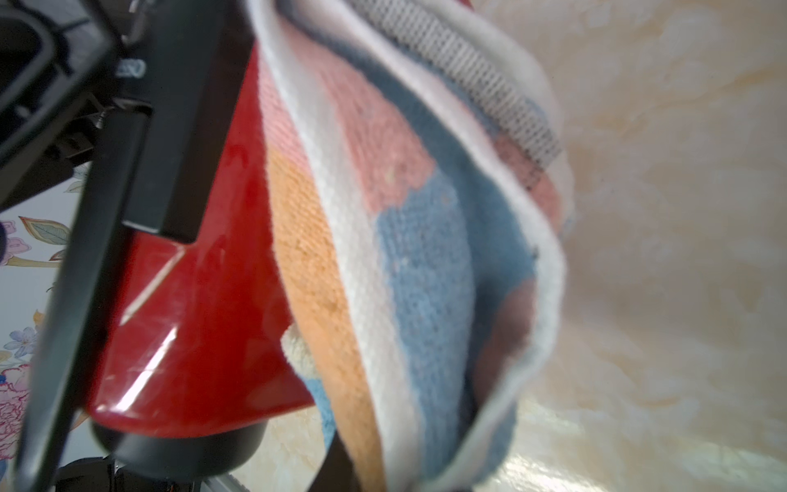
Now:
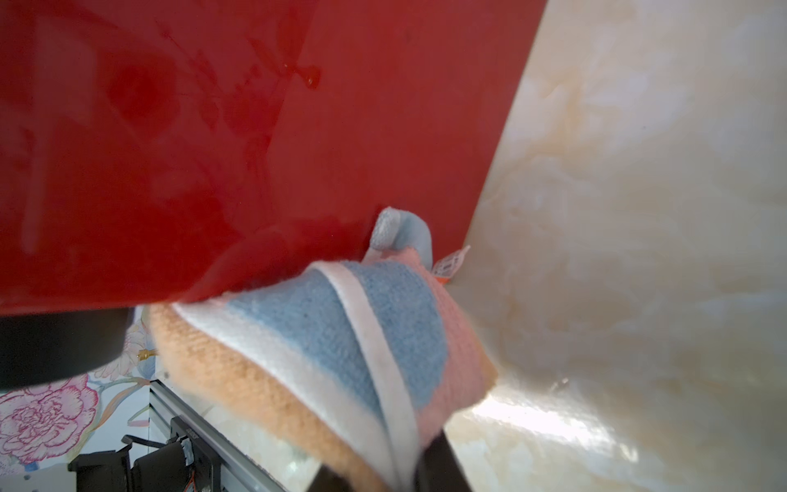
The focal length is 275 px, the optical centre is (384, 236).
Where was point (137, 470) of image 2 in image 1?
[121, 479]
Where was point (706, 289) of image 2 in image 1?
[575, 405]
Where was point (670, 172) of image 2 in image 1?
[563, 326]
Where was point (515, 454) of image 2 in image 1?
out of view
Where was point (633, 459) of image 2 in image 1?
out of view
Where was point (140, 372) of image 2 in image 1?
hidden
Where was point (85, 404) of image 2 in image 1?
hidden
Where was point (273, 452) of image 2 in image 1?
[259, 476]
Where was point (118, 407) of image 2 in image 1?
hidden
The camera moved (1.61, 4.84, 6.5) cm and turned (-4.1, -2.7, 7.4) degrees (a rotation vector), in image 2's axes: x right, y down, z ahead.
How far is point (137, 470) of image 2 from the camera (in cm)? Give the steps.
Same point in image 1: (121, 479)
Lens distortion: small, but non-square pixels can throw off triangulation
Estimated depth ≈ 36.1 cm
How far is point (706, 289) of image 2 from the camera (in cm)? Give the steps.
Same point in image 1: (575, 405)
Lens distortion: small, but non-square pixels can throw off triangulation
Estimated depth ≈ 9.9 cm
